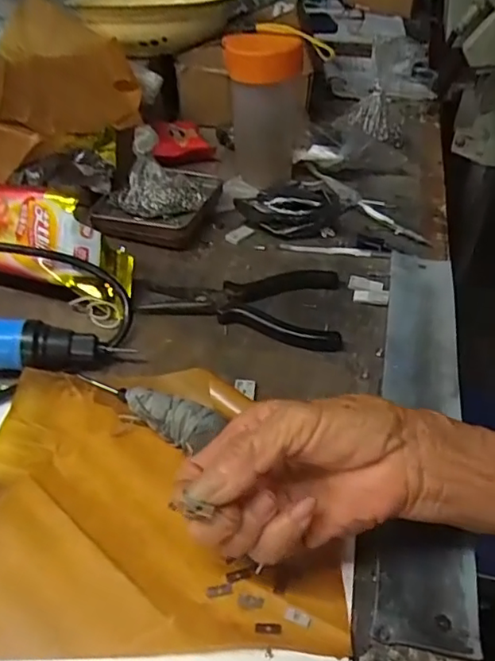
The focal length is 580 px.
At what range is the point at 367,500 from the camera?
252 millimetres

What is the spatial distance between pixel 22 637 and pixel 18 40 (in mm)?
673

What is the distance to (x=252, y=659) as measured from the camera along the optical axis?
263 millimetres

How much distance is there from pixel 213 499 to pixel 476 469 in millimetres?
124

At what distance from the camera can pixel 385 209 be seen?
59.9cm

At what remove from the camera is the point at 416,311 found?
46.1 centimetres

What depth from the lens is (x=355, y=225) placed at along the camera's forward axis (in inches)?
22.99

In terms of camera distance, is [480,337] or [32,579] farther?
[480,337]

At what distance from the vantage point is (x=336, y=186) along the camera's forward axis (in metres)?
0.632

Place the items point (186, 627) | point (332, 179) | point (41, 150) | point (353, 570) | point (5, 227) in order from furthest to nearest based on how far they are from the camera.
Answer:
point (332, 179) > point (41, 150) > point (5, 227) > point (353, 570) > point (186, 627)

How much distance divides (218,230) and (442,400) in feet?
0.921

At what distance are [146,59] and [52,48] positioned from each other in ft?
0.368

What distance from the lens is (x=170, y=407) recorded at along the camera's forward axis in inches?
13.78

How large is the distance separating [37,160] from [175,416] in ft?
1.105

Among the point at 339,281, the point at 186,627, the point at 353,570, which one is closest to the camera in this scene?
the point at 186,627

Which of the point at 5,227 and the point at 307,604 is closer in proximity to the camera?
the point at 307,604

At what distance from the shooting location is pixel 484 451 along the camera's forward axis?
0.893ft

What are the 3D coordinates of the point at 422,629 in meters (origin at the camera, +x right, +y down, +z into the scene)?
(0.084, 0.144, 0.271)

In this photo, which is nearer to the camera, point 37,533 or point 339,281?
point 37,533

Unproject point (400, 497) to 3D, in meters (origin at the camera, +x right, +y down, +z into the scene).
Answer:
(0.068, 0.075, 0.254)

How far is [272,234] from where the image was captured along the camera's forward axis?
1.826ft

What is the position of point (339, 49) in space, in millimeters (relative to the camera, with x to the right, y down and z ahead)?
(172, -521, 1096)

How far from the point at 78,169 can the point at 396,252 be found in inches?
12.28
